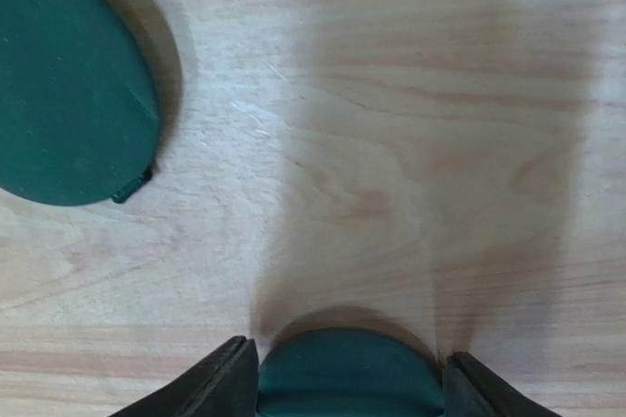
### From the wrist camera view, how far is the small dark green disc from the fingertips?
0.012 m

